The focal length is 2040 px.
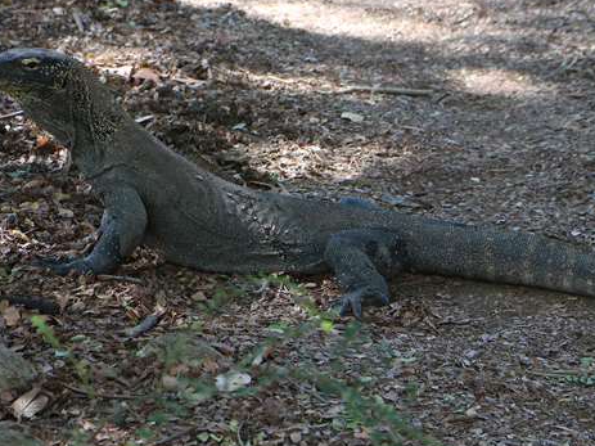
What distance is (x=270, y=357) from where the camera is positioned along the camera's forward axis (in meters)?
7.95

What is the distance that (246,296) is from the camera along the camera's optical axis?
946cm

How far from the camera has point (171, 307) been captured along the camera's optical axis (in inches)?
352

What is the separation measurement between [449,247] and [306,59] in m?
6.12

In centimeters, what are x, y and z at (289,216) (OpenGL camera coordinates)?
(-4, 3, -1016)

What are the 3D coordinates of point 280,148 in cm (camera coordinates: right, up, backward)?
(-10, 46, -1265)

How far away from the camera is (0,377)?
22.9 feet

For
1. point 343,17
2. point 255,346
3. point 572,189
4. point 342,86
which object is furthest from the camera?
point 343,17

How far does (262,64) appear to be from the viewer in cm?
1534

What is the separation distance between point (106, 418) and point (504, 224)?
4820 millimetres

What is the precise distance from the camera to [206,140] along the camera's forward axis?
12.4 meters

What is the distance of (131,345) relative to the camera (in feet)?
26.3

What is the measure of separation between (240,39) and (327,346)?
8.21m

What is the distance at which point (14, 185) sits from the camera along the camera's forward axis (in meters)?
10.8

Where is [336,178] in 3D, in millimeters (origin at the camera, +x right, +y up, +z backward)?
(231, 269, -12198)

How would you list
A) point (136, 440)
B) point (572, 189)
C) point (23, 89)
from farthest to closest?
point (572, 189) → point (23, 89) → point (136, 440)

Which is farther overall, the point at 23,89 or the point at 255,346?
the point at 23,89

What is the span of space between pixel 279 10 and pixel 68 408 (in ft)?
37.1

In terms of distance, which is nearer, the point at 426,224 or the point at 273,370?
the point at 273,370

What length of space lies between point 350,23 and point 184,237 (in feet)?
25.8

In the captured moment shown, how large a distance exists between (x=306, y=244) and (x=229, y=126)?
3.01 metres

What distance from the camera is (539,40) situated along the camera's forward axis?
16.6m
